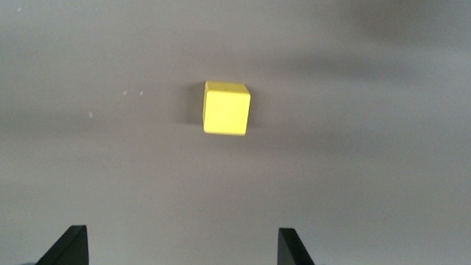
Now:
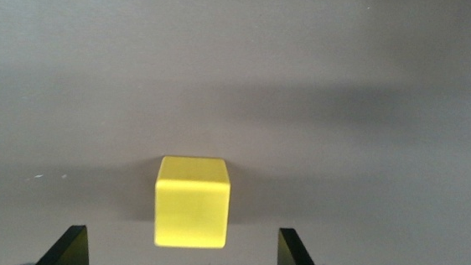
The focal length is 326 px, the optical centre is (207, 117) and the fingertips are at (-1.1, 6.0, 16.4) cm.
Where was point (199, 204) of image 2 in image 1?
[231, 106]
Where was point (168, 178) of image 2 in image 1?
[213, 89]
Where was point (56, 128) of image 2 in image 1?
[138, 60]
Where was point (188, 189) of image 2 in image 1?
[225, 96]
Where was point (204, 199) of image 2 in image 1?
[235, 103]
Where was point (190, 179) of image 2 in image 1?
[226, 91]
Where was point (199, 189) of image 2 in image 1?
[231, 96]
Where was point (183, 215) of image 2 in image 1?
[221, 113]
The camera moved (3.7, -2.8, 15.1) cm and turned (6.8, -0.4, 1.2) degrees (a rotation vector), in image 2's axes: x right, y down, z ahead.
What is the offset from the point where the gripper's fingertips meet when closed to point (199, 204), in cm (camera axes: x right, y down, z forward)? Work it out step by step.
Match in image 1: (231, 106)
Lens distortion: small
With the camera's turn undone = (231, 106) rotated by (-6.8, 0.4, -1.2) degrees = (234, 144)
Parallax in y = 144 - 204 = -60 px
Pixels from centre = 144 - 117 = 27 px
Depth = (focal length * move down - pixels from centre * move ahead) / parallax = (326 * (-2.8) - 27 * 15.1) / (-60) = (-912.8 - 407.7) / (-60) = -1320.5 / (-60) = 22.0 cm
Right of the camera = (x - centre x) * depth / focal length = (199 - 207) * 22.0 / 326 = -0.5 cm
Down from the camera = (y - centre y) * depth / focal length = (204 - 117) * 22.0 / 326 = 5.9 cm
From the fingertips = (right, down, depth) - fingertips = (-0.5, 5.9, 22.0) - (-1.1, 6.0, 16.4) = (0.6, -0.1, 5.6) cm
Between the fingers? no
